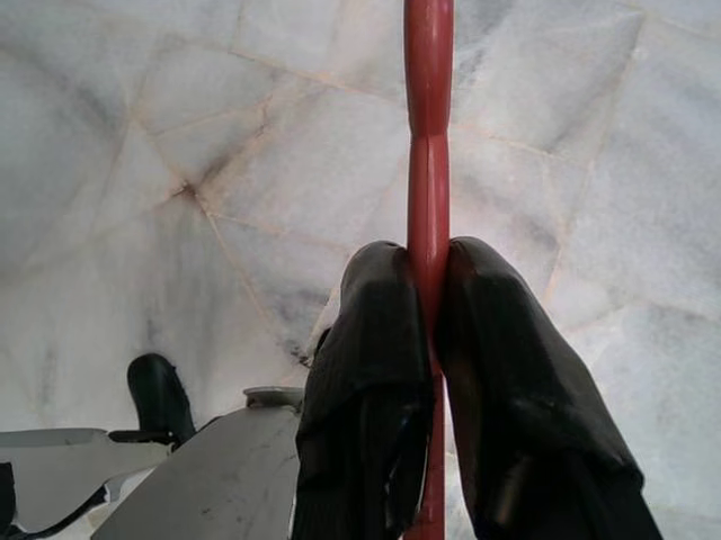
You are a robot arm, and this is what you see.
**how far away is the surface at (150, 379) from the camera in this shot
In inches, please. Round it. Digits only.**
24

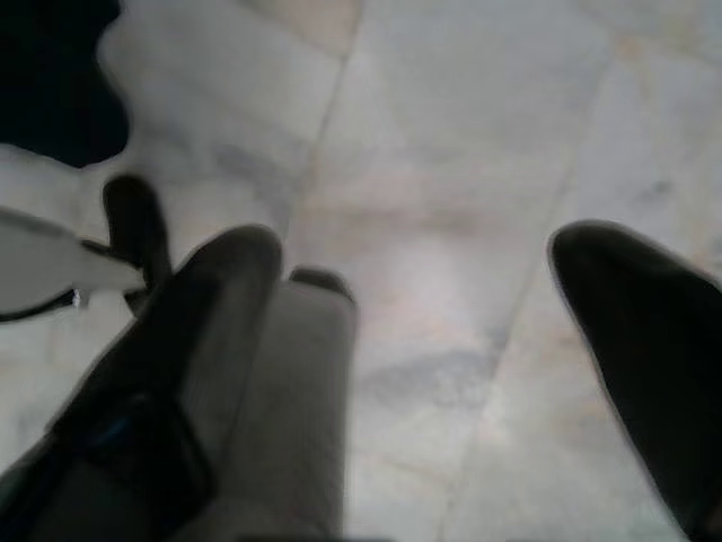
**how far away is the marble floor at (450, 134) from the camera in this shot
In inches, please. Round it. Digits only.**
23

